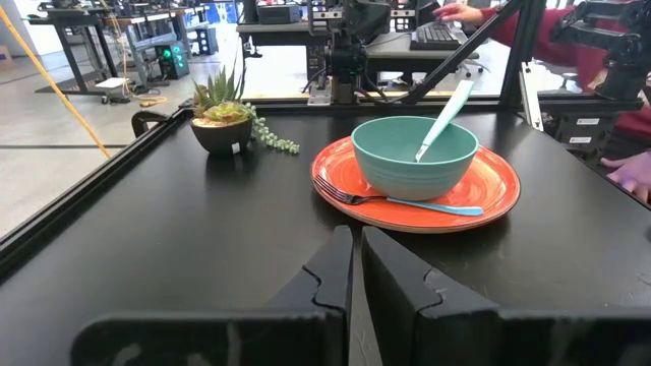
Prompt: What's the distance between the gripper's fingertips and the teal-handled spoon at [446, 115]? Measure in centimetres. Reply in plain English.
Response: Estimated at 38.4 cm.

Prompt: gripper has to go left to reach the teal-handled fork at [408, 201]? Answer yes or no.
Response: No

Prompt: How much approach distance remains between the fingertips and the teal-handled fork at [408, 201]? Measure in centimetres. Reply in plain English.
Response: 27.7 cm ahead.

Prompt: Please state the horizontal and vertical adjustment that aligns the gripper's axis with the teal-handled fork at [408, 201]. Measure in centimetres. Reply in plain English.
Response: It's 8.7 cm right and 10.1 cm down in the gripper's frame.

